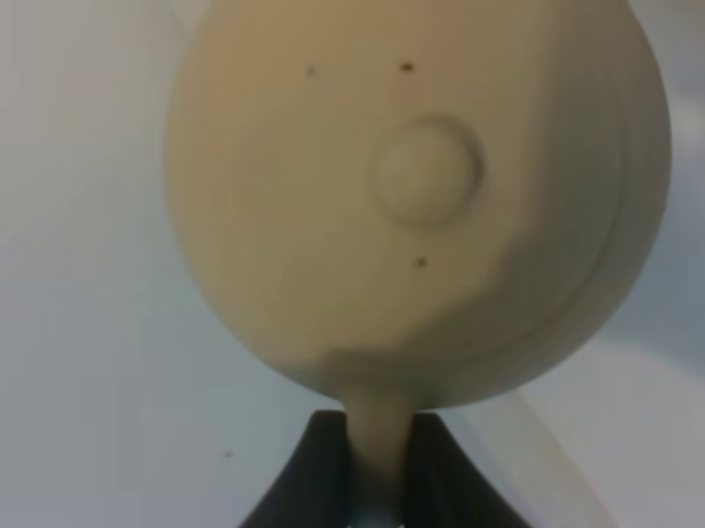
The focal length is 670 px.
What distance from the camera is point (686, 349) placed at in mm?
222

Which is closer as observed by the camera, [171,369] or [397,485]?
[397,485]

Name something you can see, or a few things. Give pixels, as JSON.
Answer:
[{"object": "teapot", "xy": [419, 198]}]

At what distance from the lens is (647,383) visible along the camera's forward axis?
0.240 meters

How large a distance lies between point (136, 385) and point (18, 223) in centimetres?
8.7

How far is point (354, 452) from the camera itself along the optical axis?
10.6 centimetres

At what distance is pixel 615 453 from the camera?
27.1 centimetres

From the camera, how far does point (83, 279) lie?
11.40 inches

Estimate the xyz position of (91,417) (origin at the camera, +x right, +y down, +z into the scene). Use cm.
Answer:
(-11.8, 6.6, 29.8)

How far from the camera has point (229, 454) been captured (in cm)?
28.2

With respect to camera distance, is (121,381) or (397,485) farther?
(121,381)

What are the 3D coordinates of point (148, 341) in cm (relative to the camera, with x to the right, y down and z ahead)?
(-9.0, 3.1, 28.8)

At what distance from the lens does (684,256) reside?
8.20 inches

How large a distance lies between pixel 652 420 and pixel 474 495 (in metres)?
0.185

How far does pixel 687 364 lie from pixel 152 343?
207 millimetres

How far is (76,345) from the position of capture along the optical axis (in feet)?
0.967

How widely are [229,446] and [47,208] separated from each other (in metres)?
0.128

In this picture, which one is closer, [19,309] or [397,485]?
[397,485]
